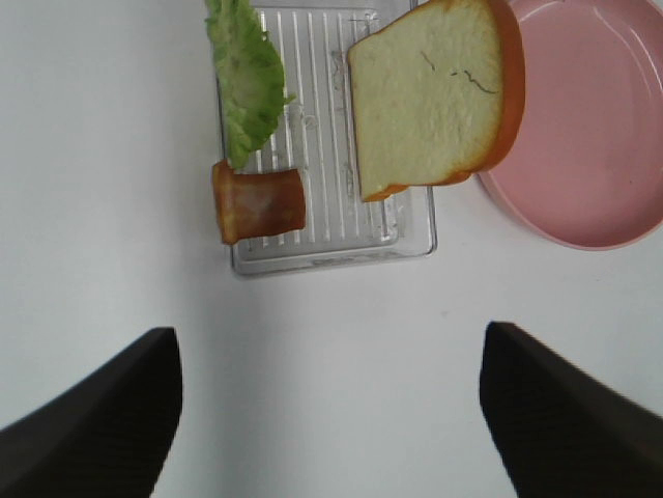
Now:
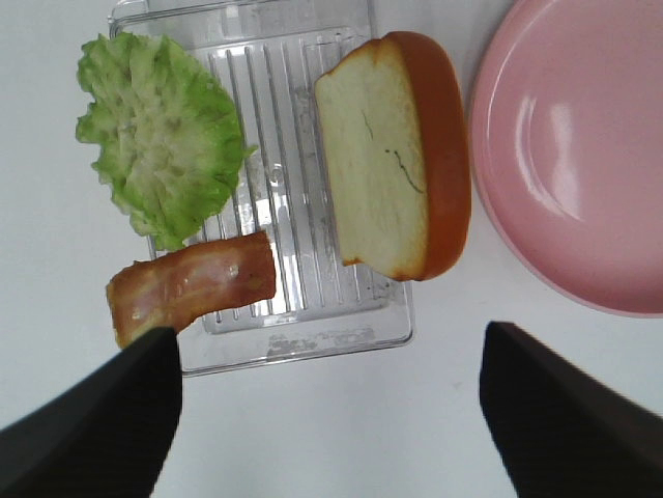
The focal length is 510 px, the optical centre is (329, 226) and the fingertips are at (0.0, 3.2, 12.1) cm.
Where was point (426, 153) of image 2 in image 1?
[503, 61]
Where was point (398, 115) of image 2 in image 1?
[472, 41]
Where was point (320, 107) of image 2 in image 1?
[356, 66]
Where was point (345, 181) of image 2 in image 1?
[383, 120]
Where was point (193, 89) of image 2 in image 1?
[250, 37]
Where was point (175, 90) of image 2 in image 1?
[237, 34]
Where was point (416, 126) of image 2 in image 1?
[495, 43]
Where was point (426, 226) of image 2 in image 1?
[497, 119]
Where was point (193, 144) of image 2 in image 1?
[246, 84]
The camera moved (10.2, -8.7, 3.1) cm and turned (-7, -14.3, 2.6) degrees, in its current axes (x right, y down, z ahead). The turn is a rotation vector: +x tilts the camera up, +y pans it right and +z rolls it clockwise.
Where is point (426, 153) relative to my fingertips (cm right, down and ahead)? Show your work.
In image 1: (503, 61)
Lens distortion: small
Without the rotation = (503, 61) rotated by (7, 14.3, -2.6) degrees = (666, -52)
Shift in x = 666 − 426 = 240 px
Pixels from centre = 666 − 329 = 337 px
Depth = (focal length × move right − pixels from centre × move ahead) / shift = (510 × 10.2 − 337 × 3.1) / 240 = (5202 − 1044.7) / 240 = 4157.3 / 240 = 17.3 cm
Right of the camera = (x − centre x) × depth / focal length = (426 − 329) × 17.3 / 510 = 3.3 cm
Down from the camera = (y − centre y) × depth / focal length = (153 − 226) × 17.3 / 510 = -2.5 cm
Offset = (right, down, depth) − fingertips = (3.3, -2.5, 17.3) − (0.0, 3.2, 12.1) = (3.3, -5.7, 5.2) cm
Between the fingers? no
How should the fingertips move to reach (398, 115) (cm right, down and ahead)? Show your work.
In image 1: (472, 41)
Lens distortion: small
Without the rotation = (472, 41) rotated by (7, 14.3, -2.6) degrees = (625, -70)
Shift in x = 625 − 398 = 227 px
Pixels from centre = 625 − 329 = 296 px
Depth = (focal length × move right − pixels from centre × move ahead) / shift = (510 × 10.2 − 296 × 3.1) / 227 = (5202 − 917.6) / 227 = 4284.4 / 227 = 18.9 cm
Right of the camera = (x − centre x) × depth / focal length = (398 − 329) × 18.9 / 510 = 2.6 cm
Down from the camera = (y − centre y) × depth / focal length = (115 − 226) × 18.9 / 510 = -4.1 cm
Offset = (right, down, depth) − fingertips = (2.6, -4.1, 18.9) − (0.0, 3.2, 12.1) = (2.6, -7.3, 6.8) cm
Between the fingers? no
